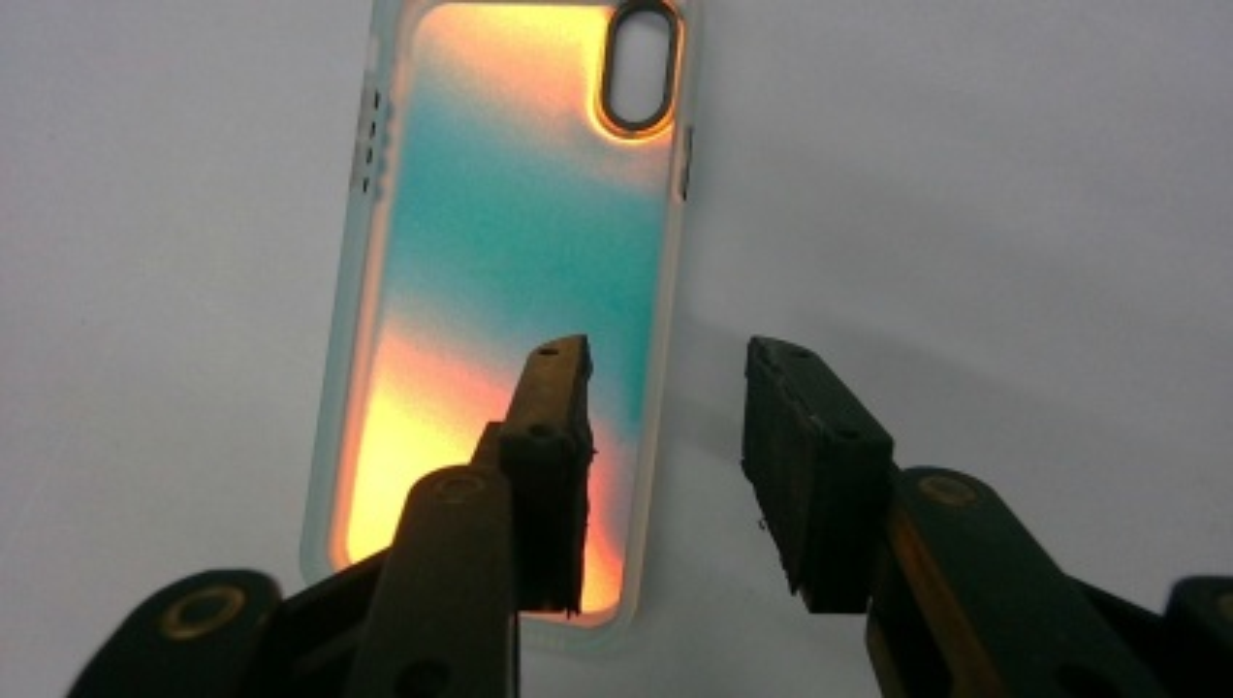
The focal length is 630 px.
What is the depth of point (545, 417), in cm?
7.7
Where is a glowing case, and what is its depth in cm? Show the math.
Location: (510, 242)
Edge pixels: (338, 287), (667, 328)
Apparent size = √((667 - 338)² + (328 - 287)²) = 332 px
Real size ≈ 7.6 cm
Depth = focal length × real size / apparent size = 630 × 7.6 / 332 = 14.4 cm
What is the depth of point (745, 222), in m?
0.14
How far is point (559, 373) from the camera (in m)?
0.09
